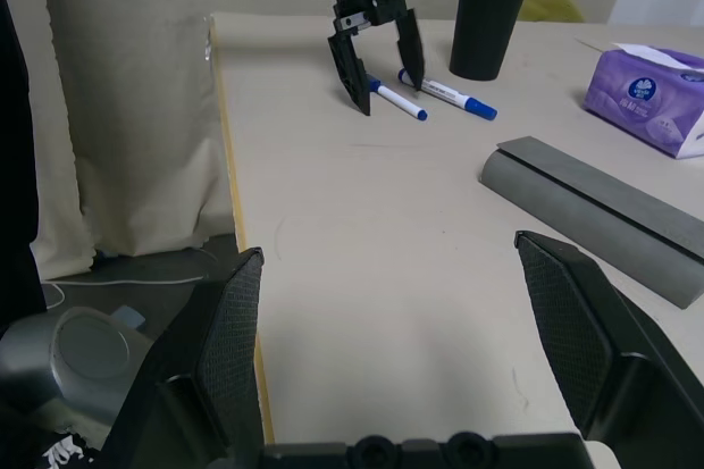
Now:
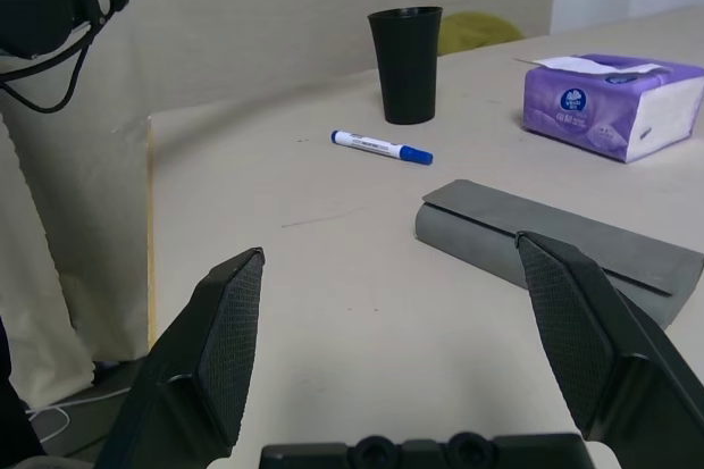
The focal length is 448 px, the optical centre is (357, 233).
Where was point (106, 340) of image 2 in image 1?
[109, 231]
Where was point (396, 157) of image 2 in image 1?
[461, 107]
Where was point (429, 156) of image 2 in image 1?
[494, 112]
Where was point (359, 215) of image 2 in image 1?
[425, 151]
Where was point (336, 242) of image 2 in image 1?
[404, 170]
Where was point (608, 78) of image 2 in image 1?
[683, 74]
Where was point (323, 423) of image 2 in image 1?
[397, 312]
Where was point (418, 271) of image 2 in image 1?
[480, 210]
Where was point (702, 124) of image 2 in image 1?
out of view
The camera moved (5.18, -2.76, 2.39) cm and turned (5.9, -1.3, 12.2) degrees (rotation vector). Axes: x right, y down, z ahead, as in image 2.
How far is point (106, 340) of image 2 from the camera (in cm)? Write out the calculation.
Match in image 1: (109, 231)
Lens distortion: small
With the camera's turn undone = (109, 231) rotated by (-5.9, 1.3, -12.2) degrees = (130, 328)
Disparity in x = 130 − 106 = 24 px
Pixels from centre = 130 − 357 = -227 px
Depth = (focal length × move right − pixels from centre × move ahead) ÷ disparity = (448 × 5.18 − (-227) × 2.39) ÷ 24 = (2320.64 − (-542.53)) ÷ 24 = 2863.17 ÷ 24 = 119.3 cm
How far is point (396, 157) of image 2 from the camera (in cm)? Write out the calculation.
Match in image 1: (461, 107)
Lens distortion: small
With the camera's turn undone = (461, 107) rotated by (-5.9, 1.3, -12.2) degrees = (445, 135)
Disparity in x = 445 − 396 = 49 px
Pixels from centre = 445 − 357 = 88 px
Depth = (focal length × move right − pixels from centre × move ahead) ÷ disparity = (448 × 5.18 − 88 × 2.39) ÷ 49 = (2320.64 − 210.32) ÷ 49 = 2110.32 ÷ 49 = 43.1 cm
